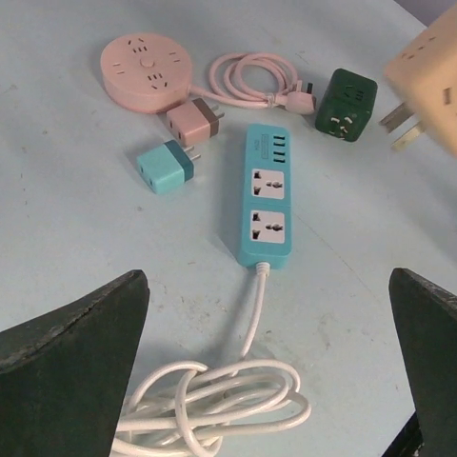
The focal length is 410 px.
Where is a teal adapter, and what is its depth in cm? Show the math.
Position in the image: (166, 165)
Edge pixels: (144, 178), (188, 156)
Span in pixels = √((188 − 144)² + (178 − 156)²) = 49 px
Actual span ≈ 4.9 cm
Depth = focal length × actual span ÷ span in pixels = 410 × 4.9 ÷ 49 = 41.0 cm
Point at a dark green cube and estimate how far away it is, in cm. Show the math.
Position in the image: (347, 105)
Edge pixels: (335, 136), (359, 75)
Span in pixels = √((359 − 335)² + (136 − 75)²) = 66 px
Actual span ≈ 7.6 cm
Depth = focal length × actual span ÷ span in pixels = 410 × 7.6 ÷ 66 = 47.2 cm
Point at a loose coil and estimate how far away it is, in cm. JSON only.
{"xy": [221, 405], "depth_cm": 32.6}
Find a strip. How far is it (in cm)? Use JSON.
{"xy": [267, 195], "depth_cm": 41.4}
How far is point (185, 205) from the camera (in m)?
0.423
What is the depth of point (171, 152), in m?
0.417
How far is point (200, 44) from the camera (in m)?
0.536
